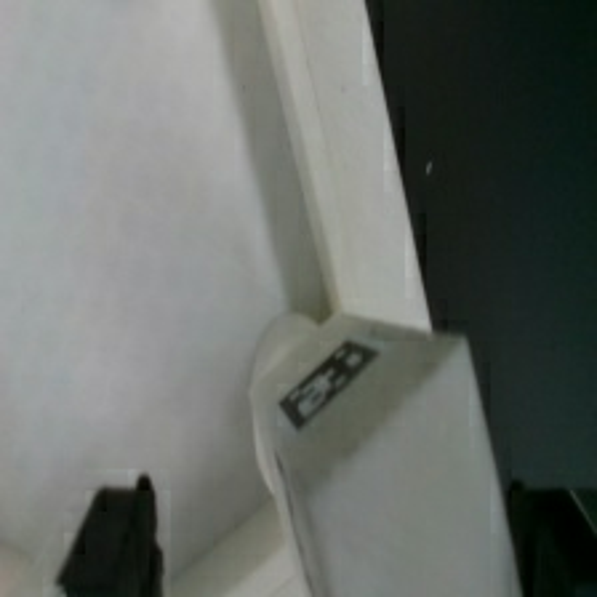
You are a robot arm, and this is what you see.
Okay, pixel (401, 510) versus pixel (342, 134): which one's closer to the camera? Pixel (401, 510).
Range to pixel (43, 478)? Use cm. 15.0 centimeters.
what depth is pixel (113, 286) at
Use cm. 14.9 centimeters.
Judging from the image, how far is pixel (43, 478) from pixel (342, 134)? Use cm. 12.4 centimeters.
Depth to pixel (123, 153), please. Use cm. 14.6 centimeters.
Measure the straight-line distance from pixel (401, 510) to pixel (113, 286). Use cm. 11.7 centimeters.
is pixel (163, 89) closer than 20 centimeters to the camera
True or false? True.
Estimate how far pixel (91, 355) lies from pixel (123, 153) in the physical scene. Use cm. 4.2 centimeters.
